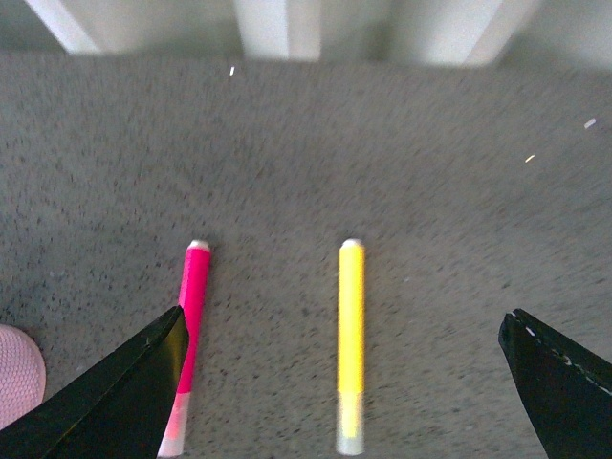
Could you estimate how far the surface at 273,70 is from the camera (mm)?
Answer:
316
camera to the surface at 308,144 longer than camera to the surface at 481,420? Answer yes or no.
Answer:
Yes.
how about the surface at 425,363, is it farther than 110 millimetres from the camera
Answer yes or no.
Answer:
Yes.
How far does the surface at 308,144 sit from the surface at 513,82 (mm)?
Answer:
181
